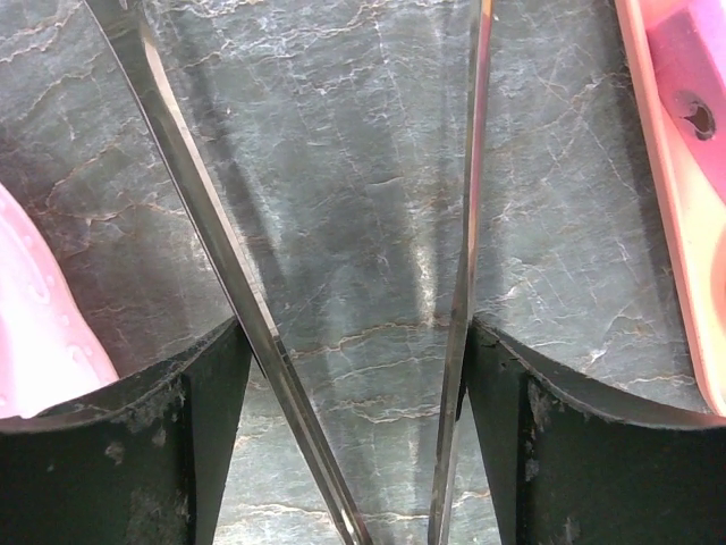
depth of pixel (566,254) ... 6 inches.
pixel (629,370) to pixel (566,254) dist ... 2 inches.
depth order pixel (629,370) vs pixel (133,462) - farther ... Pixel (629,370).
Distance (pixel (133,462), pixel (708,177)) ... 7 inches.
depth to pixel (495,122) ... 6 inches.
